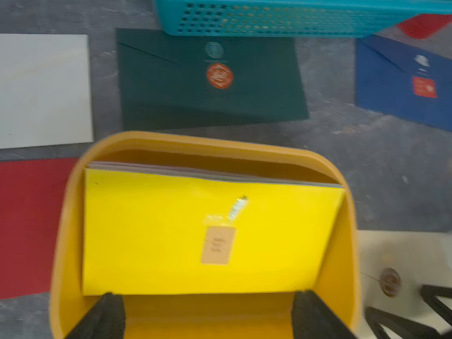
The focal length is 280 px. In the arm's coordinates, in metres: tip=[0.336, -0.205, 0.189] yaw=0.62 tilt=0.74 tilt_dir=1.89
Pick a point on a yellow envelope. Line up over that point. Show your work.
Yellow envelope: at (157, 239)
Going straight down, the gripper lands at: (163, 251)
Gap right in the image ~ -0.004 m
Gap up in the image ~ 0.009 m
Image right, in the arm's axes = (cos(yaw), sin(yaw)) = (cos(0.62), sin(0.62)) = (0.814, 0.581)
Image up, in the arm's axes = (-sin(yaw), cos(yaw)) = (-0.581, 0.814)
Move = gap right * image right + gap up * image up = -0.004 * (0.814, 0.581) + 0.009 * (-0.581, 0.814) = (-0.008, 0.005) m
Target = tip + move = (0.336, -0.205) + (-0.008, 0.005) = (0.328, -0.200) m
Distance to move = sqrt((-0.008)**2 + 0.005**2) = 0.009 m
Lined up already (within 0.02 m)? 0.009 < 0.02, so yes
